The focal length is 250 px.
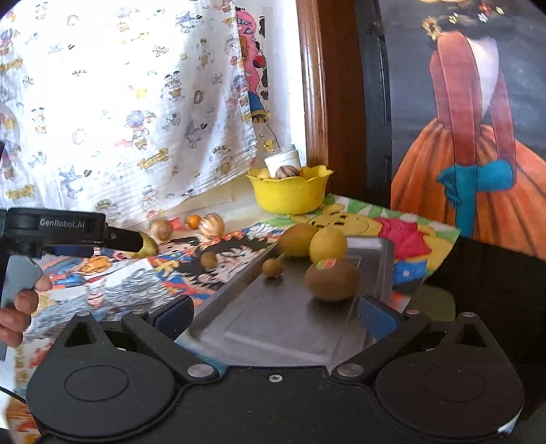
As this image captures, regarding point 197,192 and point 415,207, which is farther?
point 415,207

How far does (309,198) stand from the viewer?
0.574 m

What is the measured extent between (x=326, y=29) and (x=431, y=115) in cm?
40.1

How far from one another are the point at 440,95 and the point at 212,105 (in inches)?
25.44

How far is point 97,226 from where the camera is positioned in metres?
0.151

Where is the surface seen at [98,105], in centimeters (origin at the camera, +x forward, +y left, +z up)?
(36.4, 34.8, 25.5)

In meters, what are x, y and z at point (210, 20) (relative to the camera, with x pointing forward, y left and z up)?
(0.451, 0.163, 0.535)

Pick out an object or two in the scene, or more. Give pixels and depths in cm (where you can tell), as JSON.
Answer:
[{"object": "striped fruit", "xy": [286, 171], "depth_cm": 52.9}, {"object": "printed cloth", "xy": [119, 102], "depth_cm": 38.9}, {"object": "sticker", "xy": [326, 263], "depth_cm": 28.1}, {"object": "orange skirt", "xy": [493, 149]}]

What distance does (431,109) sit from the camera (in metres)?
0.591

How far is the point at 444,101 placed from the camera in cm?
55.1

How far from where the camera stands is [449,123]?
566mm

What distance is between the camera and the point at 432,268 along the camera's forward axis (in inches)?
13.47

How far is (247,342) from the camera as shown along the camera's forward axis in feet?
0.808

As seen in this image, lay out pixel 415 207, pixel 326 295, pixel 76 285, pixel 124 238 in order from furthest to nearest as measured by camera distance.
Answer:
pixel 415 207
pixel 76 285
pixel 326 295
pixel 124 238

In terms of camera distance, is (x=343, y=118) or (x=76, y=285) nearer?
(x=76, y=285)

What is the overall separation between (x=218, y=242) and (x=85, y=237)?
34.5 cm

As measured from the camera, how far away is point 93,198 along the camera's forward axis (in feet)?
1.341

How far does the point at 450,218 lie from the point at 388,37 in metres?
0.622
